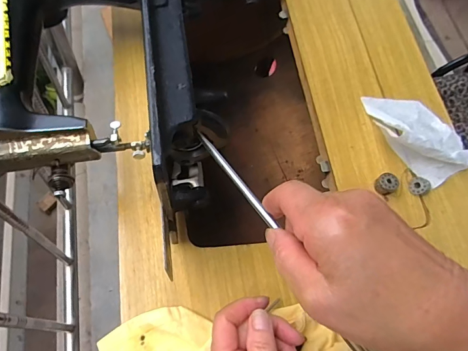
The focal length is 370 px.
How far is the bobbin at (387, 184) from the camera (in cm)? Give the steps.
Edge pixels: (373, 184), (399, 184)
Real size ≈ 3.0 cm
Size in pixels = 399 - 373 = 26 px
Distance = focal length * real size / size in pixels = 370 * 3.0 / 26 = 42.7 cm
